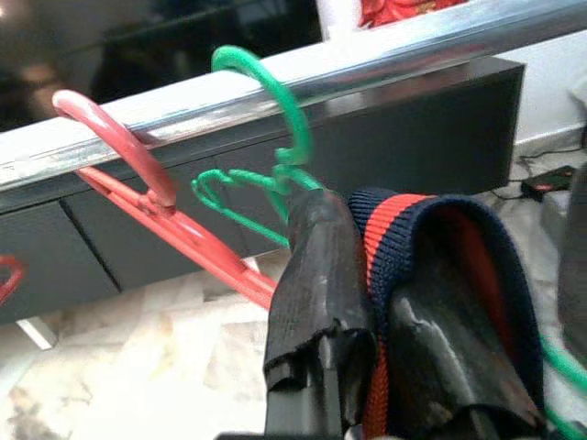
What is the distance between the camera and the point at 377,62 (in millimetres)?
154

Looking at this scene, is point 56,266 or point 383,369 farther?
point 56,266

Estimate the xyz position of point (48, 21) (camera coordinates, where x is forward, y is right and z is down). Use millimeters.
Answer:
(879, -582, -448)

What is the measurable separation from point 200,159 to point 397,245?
81.6 cm

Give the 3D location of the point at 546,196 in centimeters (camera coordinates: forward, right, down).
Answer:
(108.8, 74.2, -4.2)

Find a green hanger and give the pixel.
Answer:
[297,127]

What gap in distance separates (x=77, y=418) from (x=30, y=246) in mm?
460

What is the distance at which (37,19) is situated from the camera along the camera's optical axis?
0.874m

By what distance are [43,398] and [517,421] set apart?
1293 mm

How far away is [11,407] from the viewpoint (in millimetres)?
1025

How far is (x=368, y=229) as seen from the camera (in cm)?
7.1

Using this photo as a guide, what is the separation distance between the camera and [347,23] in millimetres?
1070

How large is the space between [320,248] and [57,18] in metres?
1.093

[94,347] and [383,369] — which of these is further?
[94,347]

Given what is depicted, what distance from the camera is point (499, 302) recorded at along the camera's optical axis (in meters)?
0.068

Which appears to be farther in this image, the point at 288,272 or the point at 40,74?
the point at 40,74

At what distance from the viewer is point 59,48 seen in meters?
0.912

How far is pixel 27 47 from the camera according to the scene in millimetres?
903
